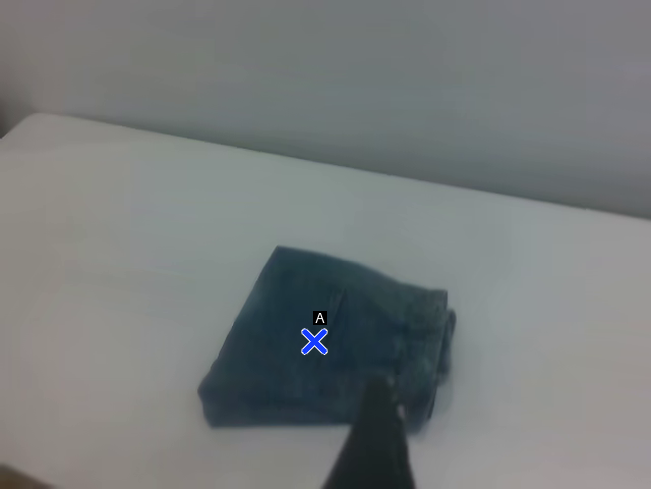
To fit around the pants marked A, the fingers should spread 256 mm.
